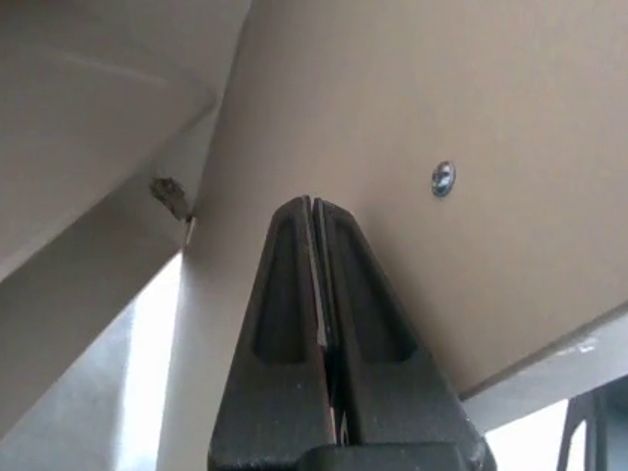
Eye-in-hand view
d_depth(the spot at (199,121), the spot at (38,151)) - 13 centimetres
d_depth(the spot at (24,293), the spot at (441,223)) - 46 centimetres
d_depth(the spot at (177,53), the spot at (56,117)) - 8 centimetres
